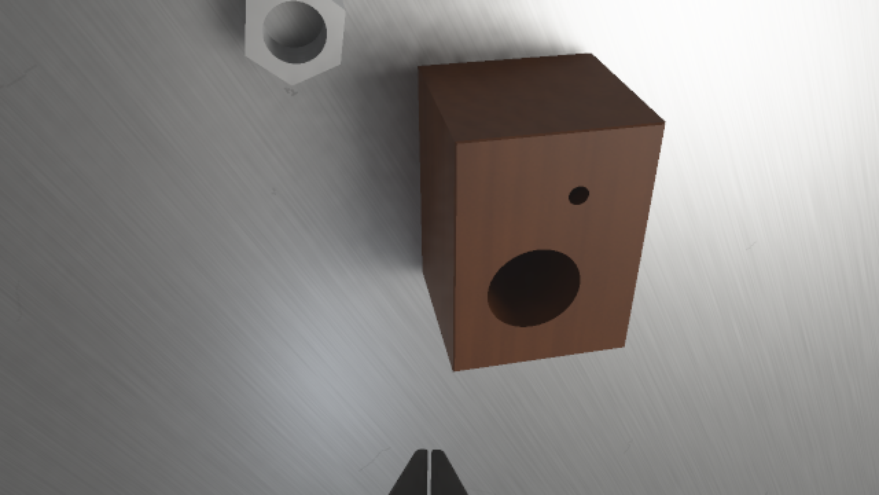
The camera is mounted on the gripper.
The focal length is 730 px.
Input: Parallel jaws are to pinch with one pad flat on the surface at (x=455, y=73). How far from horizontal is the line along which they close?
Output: About 0 deg.
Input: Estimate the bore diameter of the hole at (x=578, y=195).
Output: About 0.6cm.
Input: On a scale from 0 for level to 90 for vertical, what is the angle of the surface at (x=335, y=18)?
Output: About 0 deg.
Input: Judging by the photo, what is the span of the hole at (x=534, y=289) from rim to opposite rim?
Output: About 2.8cm.
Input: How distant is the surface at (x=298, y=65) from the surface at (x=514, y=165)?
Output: About 6.6cm.
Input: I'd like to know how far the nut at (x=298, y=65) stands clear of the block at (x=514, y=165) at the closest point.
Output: About 2.5cm.
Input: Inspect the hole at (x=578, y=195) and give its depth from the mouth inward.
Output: About 0.6cm.
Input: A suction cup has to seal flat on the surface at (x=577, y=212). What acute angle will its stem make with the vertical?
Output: About 1 deg.
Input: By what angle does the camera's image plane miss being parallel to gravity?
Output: About 54 deg.
